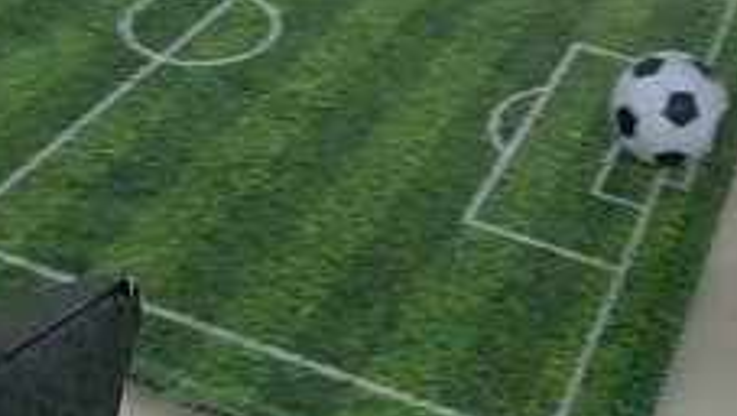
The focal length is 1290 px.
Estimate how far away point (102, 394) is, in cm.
9.8
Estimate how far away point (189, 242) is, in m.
0.210
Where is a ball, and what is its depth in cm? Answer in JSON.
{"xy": [663, 102], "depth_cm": 24.4}
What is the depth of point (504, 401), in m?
0.188
